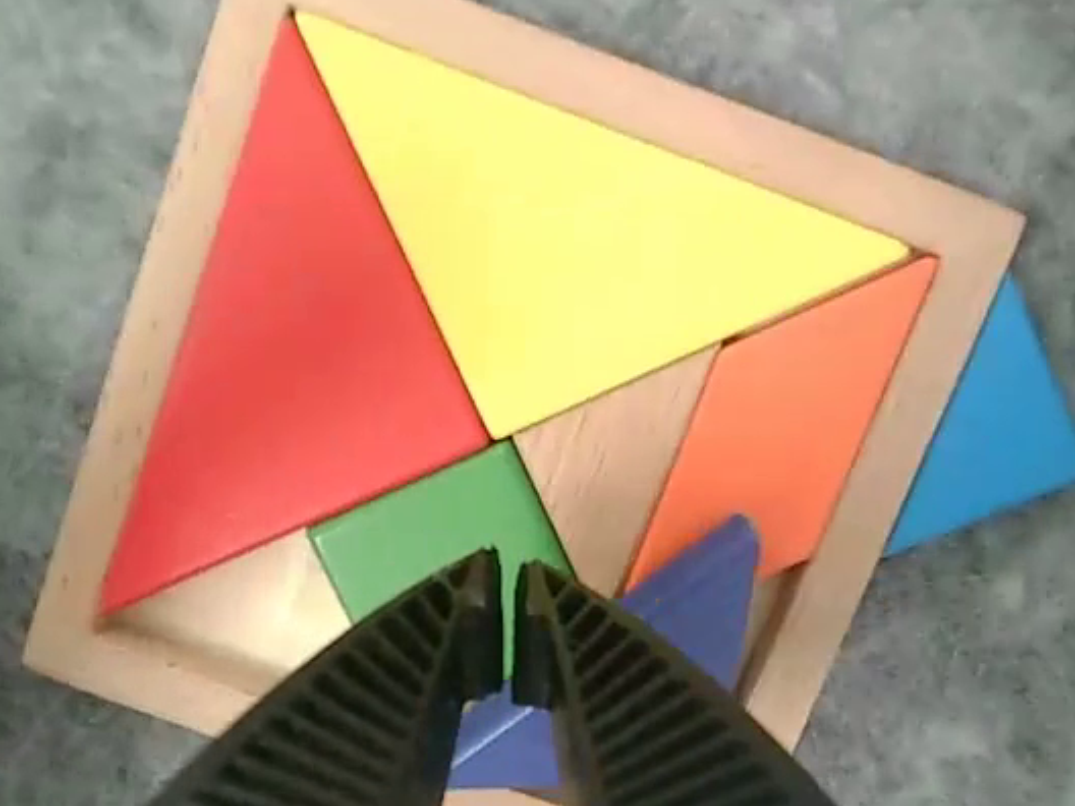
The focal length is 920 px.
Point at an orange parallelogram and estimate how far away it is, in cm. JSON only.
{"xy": [803, 424], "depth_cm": 14.0}
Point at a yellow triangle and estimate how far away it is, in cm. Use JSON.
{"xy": [558, 255], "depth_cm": 13.8}
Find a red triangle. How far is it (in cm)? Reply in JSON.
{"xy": [294, 373], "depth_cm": 14.2}
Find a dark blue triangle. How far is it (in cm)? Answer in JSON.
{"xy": [701, 599], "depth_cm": 13.6}
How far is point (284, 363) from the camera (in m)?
0.142
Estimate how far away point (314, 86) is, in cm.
13.7
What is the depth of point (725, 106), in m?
0.134
